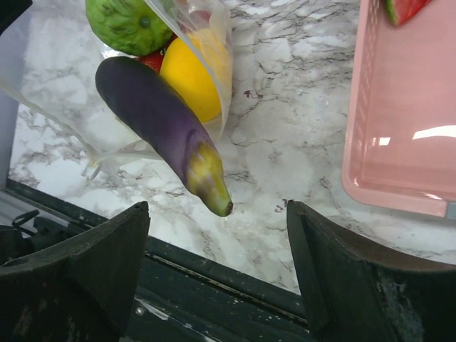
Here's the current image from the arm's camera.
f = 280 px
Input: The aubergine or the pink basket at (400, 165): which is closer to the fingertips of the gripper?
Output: The aubergine.
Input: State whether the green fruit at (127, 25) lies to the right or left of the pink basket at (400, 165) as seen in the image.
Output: Left.
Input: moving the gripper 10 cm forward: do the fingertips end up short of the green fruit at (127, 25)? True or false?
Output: True.
